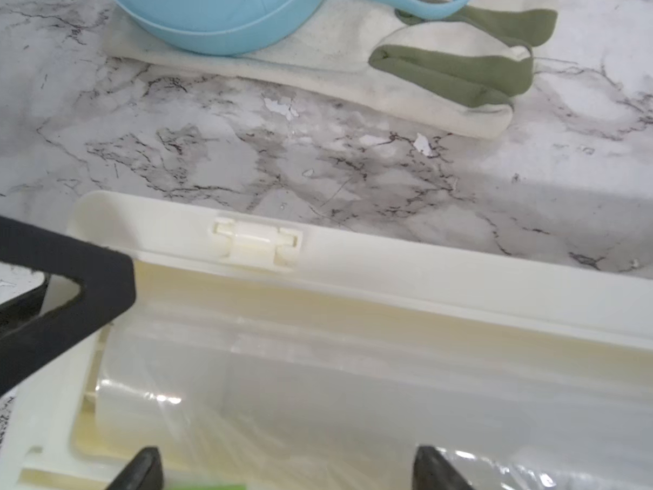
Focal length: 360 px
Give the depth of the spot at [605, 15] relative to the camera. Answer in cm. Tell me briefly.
Along the camera's viewing axis, the spot at [605, 15] is 25.6 centimetres out.

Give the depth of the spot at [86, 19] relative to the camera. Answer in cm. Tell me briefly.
Along the camera's viewing axis, the spot at [86, 19] is 21.9 centimetres out.

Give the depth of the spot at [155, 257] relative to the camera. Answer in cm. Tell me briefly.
Along the camera's viewing axis, the spot at [155, 257] is 11.2 centimetres out.

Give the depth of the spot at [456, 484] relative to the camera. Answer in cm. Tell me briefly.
Along the camera's viewing axis, the spot at [456, 484] is 8.1 centimetres out.

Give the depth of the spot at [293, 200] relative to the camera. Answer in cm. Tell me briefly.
Along the camera's viewing axis, the spot at [293, 200] is 19.9 centimetres out.

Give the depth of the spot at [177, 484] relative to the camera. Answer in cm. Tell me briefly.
Along the camera's viewing axis, the spot at [177, 484] is 8.6 centimetres out.

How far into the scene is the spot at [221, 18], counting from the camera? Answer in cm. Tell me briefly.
The spot at [221, 18] has a depth from the camera of 21.4 centimetres.

